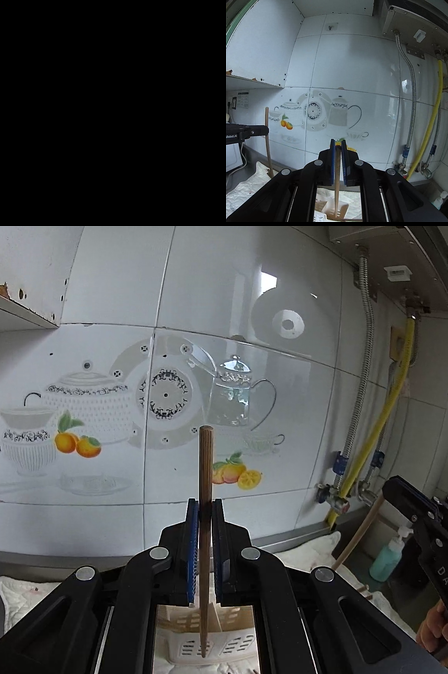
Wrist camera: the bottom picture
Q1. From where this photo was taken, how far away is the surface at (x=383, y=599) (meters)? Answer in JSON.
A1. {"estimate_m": 0.402}

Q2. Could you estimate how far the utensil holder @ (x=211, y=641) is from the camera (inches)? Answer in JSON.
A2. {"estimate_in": 9.4}

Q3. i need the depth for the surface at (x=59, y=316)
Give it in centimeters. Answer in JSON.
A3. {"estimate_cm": 19.9}

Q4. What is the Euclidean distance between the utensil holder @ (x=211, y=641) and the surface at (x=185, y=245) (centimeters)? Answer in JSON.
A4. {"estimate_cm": 52.5}

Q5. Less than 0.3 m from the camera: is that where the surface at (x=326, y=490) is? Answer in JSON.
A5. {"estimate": false}

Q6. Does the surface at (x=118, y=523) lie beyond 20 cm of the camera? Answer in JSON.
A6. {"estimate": true}

